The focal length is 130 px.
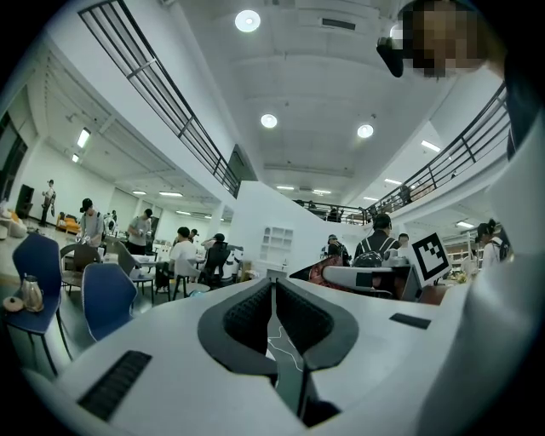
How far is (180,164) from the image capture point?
2.331 metres

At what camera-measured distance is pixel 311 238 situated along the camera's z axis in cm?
461.1

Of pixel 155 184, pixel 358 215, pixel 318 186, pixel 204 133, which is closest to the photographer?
pixel 204 133

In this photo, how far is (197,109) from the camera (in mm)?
2611

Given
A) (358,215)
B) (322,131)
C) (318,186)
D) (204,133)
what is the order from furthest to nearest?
(318,186) > (358,215) > (322,131) > (204,133)

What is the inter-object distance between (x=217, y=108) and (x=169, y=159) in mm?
2852

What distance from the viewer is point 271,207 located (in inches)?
197.48

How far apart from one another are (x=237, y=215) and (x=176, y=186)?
256.4cm

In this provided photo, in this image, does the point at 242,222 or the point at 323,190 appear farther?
the point at 323,190

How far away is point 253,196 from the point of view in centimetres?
527.5

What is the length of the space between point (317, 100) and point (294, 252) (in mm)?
5551

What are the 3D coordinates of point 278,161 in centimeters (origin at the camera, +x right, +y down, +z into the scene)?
(27.9, -328.6, 718.9)

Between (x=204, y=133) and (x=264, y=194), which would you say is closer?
(x=204, y=133)

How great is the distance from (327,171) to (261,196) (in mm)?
4590

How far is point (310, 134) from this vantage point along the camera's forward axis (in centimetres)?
504.0

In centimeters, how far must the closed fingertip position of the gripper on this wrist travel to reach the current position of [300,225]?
473.4

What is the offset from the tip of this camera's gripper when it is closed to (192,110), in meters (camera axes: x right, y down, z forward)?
(-2.040, -2.712, 2.208)

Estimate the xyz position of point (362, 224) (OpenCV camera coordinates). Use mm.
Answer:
(4961, 398, 6432)

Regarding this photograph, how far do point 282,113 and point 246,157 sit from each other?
2.581 metres

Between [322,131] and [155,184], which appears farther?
[322,131]

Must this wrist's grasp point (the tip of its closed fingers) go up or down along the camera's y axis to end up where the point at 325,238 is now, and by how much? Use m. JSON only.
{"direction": "down", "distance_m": 0.770}

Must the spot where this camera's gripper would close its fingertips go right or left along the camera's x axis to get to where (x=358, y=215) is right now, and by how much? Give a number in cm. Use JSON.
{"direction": "right", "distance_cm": 482.7}

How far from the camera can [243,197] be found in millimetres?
5322

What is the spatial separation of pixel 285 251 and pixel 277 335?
9.694ft

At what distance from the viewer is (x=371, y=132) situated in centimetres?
338.5

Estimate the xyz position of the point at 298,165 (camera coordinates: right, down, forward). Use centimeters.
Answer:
(143.5, -305.7, 722.8)

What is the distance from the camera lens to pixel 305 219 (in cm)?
482.0
